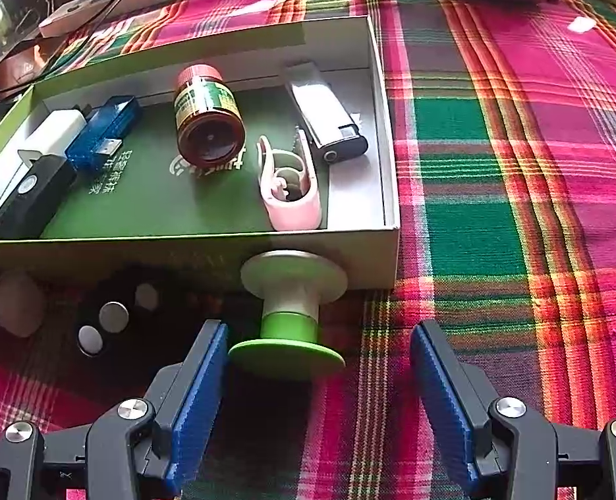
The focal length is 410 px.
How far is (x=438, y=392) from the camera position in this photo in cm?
9.2

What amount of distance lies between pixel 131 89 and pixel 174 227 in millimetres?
127

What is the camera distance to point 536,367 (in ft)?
0.38

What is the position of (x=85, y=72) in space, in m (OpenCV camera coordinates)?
(-0.151, -0.117, 0.224)

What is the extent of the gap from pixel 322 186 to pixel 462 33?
0.588 feet

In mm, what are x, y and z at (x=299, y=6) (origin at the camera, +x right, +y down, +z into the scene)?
(-8, -205, 298)

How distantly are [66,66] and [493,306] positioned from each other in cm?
41.4

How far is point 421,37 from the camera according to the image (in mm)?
245

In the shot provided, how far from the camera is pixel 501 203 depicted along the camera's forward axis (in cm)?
15.5

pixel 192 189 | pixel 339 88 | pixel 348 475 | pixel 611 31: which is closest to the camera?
pixel 348 475

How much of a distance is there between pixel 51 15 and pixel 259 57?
435 mm

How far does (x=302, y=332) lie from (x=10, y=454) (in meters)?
0.08

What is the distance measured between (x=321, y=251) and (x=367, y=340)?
0.116 ft

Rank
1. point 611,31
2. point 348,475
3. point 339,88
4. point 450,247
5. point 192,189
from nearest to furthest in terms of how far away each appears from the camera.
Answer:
point 348,475, point 450,247, point 192,189, point 339,88, point 611,31

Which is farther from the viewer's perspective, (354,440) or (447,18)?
(447,18)

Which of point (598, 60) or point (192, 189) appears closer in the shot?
point (192, 189)

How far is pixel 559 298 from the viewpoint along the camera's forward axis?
127mm

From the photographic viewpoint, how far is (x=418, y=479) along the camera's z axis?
10.4cm

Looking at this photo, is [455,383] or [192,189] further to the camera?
[192,189]

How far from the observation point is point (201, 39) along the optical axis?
0.21 m

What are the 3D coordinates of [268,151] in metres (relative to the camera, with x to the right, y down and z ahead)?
(-0.016, -0.041, 0.163)

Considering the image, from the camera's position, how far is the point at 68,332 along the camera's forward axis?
5.88 inches

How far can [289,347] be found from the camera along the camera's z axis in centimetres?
10.3
